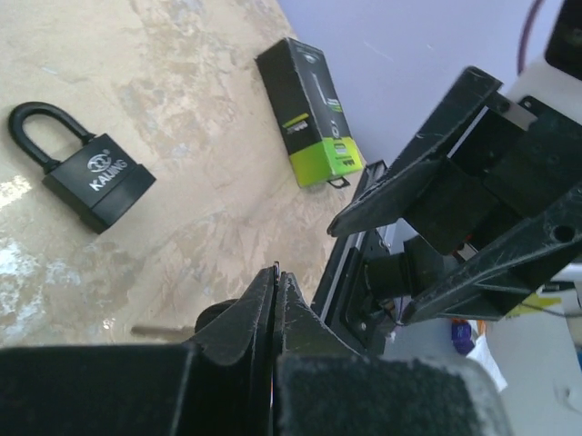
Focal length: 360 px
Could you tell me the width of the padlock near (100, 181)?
4.7 cm
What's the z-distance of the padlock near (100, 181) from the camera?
23.0 cm
